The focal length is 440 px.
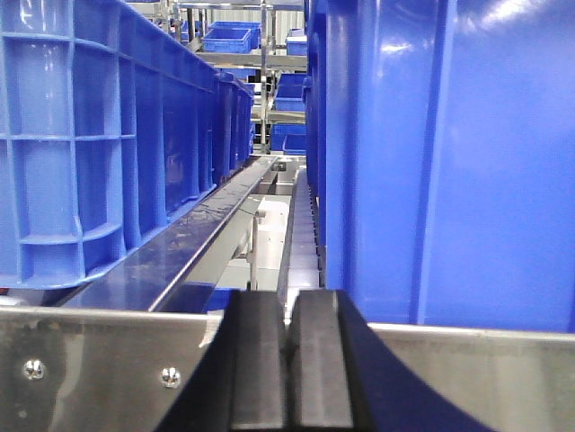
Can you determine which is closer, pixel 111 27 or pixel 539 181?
pixel 539 181

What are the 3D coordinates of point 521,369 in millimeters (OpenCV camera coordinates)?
(110, 78, 207)

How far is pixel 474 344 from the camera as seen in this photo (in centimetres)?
21.1

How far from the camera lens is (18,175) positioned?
0.233 meters

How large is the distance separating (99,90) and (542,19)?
0.731 feet

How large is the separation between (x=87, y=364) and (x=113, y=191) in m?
0.115

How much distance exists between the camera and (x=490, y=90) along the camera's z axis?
174 millimetres

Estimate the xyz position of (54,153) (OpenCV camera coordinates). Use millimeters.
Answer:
(-122, -25, 238)

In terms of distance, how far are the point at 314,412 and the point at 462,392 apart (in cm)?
16.1

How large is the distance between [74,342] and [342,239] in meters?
0.132

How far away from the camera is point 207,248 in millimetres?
302

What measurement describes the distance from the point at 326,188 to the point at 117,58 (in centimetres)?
15.1

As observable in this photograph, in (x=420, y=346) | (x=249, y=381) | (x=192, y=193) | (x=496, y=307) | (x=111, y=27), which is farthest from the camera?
(x=192, y=193)

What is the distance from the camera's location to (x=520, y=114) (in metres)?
0.175

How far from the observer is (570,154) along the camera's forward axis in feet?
0.580

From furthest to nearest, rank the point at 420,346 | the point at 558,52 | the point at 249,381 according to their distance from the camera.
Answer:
the point at 420,346, the point at 558,52, the point at 249,381

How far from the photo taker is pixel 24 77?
22.7cm

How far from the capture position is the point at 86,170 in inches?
10.03

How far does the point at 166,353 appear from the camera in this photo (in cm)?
20.2

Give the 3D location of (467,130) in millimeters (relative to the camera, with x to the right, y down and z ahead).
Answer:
(73, -28, 178)

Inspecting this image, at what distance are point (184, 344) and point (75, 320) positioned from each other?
0.171 ft

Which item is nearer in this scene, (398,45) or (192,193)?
(398,45)
